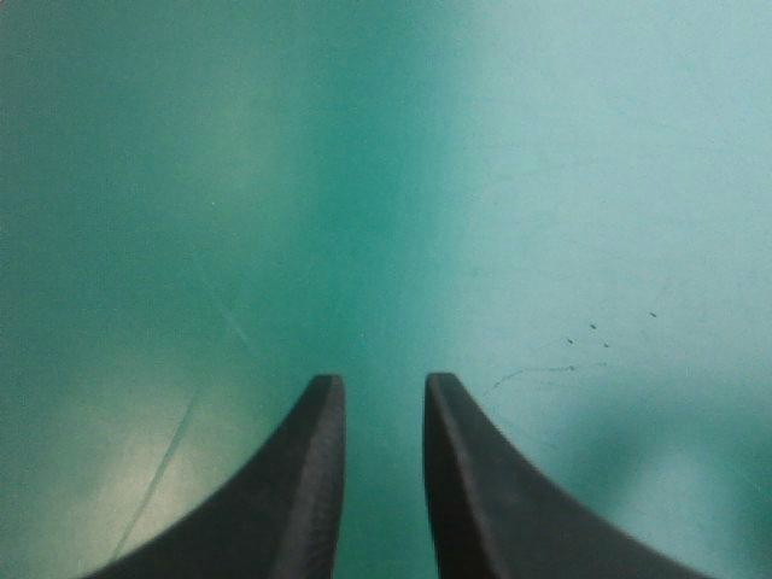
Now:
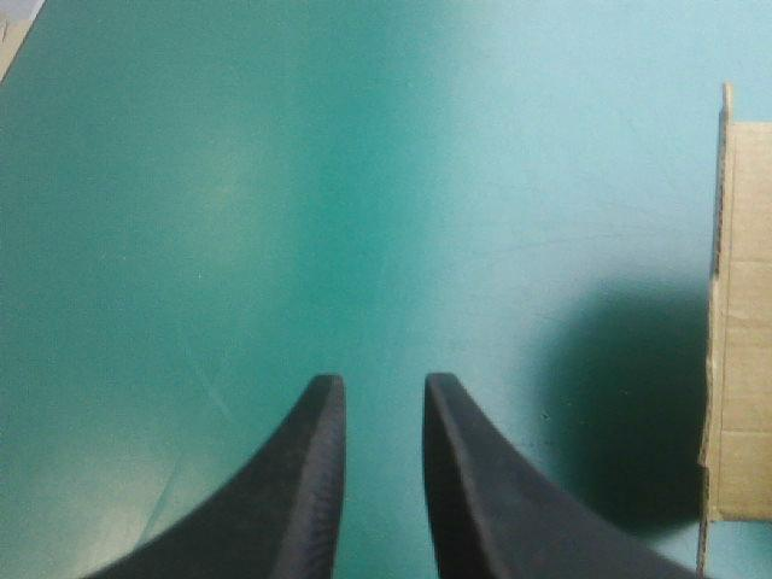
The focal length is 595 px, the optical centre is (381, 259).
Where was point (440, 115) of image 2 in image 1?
[464, 30]
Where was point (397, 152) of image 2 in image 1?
[417, 71]
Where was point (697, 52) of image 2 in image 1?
out of view
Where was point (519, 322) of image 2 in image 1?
[544, 247]
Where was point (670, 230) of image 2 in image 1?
[707, 150]
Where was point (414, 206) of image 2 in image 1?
[435, 128]
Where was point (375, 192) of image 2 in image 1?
[394, 114]
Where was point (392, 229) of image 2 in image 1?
[412, 153]
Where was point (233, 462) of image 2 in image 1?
[253, 385]
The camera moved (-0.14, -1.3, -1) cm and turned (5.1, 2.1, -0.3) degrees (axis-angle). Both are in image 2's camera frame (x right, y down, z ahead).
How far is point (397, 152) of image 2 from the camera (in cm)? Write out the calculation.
Same point in image 1: (417, 71)
Lens distortion: small
Without the rotation = (417, 71) rotated by (-5.1, -2.1, 0.3) degrees = (395, 128)
Disparity in y = 128 − 152 = -24 px
Pixels from centre = 128 − 259 = -131 px
Depth = (focal length × move down − pixels from centre × move ahead) / disparity = (595 × (-1.3) − (-131) × (-1)) / (-24) = (-773.5 − 131) / (-24) = -904.5 / (-24) = 37.7 cm
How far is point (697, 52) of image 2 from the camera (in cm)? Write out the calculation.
Same point in image 1: out of view, so can't triangulate
Depth by eye ≈ 42.6 cm
